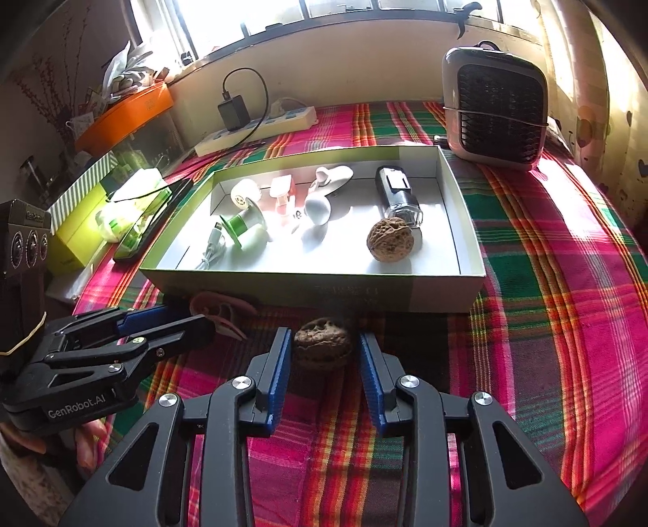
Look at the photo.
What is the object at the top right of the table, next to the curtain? It is a small grey appliance with a black grille, which looks like a heater.
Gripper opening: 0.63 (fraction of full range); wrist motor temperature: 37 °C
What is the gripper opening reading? 0.63 of full range
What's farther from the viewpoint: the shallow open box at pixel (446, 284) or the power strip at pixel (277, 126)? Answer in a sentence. Between the shallow open box at pixel (446, 284) and the power strip at pixel (277, 126), the greater distance from the camera belongs to the power strip.
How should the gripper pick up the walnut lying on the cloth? Close the jaws gently around its sides so it neither rolls away nor cracks.
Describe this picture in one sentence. Black grippers reach over a table with a colourful plaid cloth, where a shallow open box of small items sits near a walnut, with a grey heater-like appliance by the window.
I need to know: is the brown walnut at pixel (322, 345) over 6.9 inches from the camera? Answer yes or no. no
